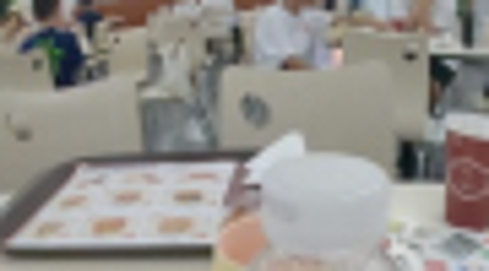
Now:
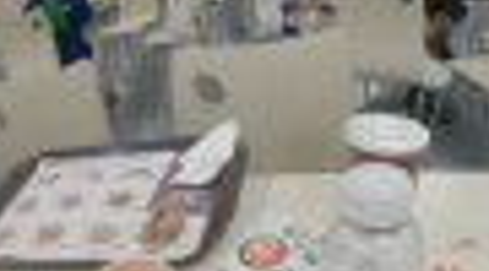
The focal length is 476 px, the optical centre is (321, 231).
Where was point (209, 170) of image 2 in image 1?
[283, 174]
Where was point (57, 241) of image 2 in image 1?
[120, 231]
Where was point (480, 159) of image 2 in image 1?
hidden
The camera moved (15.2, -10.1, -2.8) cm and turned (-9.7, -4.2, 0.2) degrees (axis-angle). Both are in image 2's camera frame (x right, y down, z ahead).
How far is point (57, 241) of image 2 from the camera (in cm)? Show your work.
Same point in image 1: (120, 231)
Lens distortion: too large to triangulate
Estimated depth: about 56.3 cm
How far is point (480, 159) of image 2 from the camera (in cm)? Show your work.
Same point in image 1: hidden, so can't triangulate
Estimated depth: about 229.4 cm
